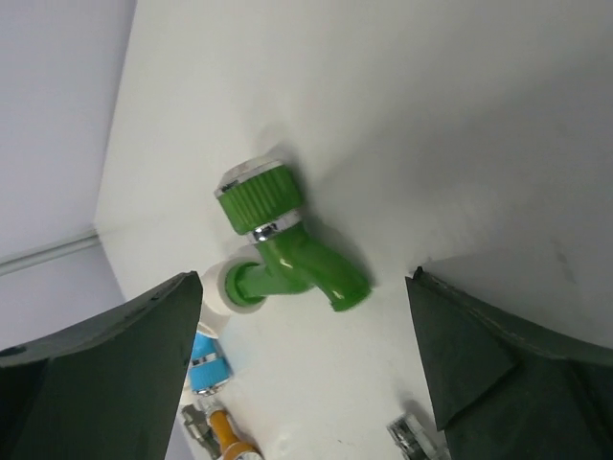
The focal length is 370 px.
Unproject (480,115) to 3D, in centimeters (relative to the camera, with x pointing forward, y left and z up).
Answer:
(11.5, -5.4, 3.7)

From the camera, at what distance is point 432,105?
126 millimetres

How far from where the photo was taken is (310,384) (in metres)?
0.262

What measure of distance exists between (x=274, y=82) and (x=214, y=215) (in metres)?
0.135

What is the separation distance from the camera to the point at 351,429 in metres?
0.239

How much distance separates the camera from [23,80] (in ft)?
0.978

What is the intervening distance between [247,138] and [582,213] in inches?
6.65

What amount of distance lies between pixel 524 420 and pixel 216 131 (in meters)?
0.224

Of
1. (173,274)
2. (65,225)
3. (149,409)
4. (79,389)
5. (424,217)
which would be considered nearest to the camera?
(79,389)

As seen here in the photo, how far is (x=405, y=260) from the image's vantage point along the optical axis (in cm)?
15.8

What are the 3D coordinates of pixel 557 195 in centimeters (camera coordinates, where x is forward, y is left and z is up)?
(10.6, -7.2, 1.1)

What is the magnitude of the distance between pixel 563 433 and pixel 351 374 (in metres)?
0.163

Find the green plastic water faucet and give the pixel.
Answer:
(287, 251)

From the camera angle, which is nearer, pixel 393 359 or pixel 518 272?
pixel 518 272

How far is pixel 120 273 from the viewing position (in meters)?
0.710

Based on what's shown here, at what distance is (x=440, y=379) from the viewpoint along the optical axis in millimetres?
114

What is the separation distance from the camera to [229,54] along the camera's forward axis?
20.5cm

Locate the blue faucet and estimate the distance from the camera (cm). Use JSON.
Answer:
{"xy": [204, 369], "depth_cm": 36.5}

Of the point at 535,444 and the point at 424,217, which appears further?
the point at 424,217
